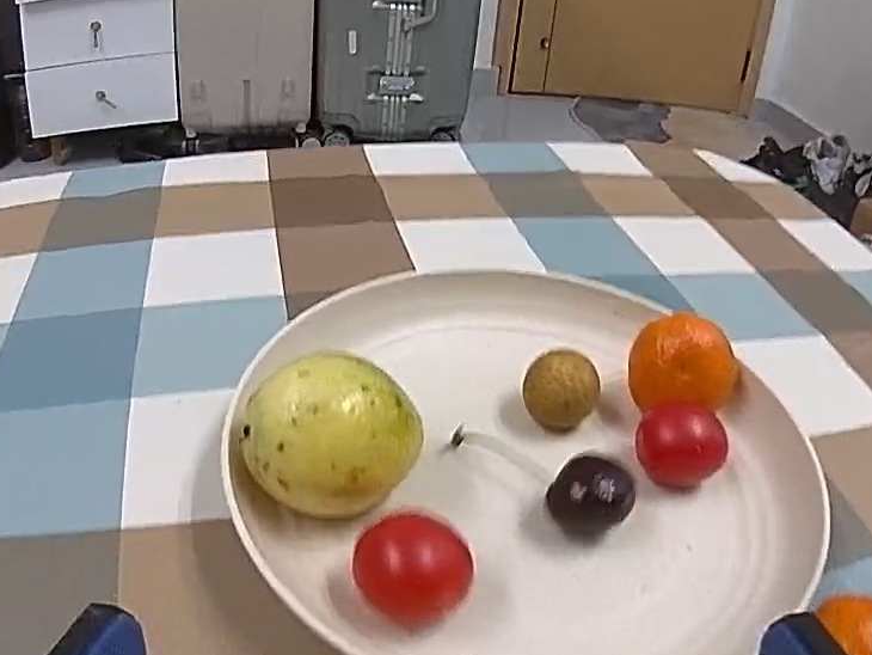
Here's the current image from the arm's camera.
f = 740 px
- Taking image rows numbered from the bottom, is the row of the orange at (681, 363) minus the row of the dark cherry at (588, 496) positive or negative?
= positive
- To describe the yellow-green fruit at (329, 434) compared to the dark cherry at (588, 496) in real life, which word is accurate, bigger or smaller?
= bigger
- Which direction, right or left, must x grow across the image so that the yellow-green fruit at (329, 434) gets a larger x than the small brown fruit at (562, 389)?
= left
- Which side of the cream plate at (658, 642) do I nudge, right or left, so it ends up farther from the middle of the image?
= left
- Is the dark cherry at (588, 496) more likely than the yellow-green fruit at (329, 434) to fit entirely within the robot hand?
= yes
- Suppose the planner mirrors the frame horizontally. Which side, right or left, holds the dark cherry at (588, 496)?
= left
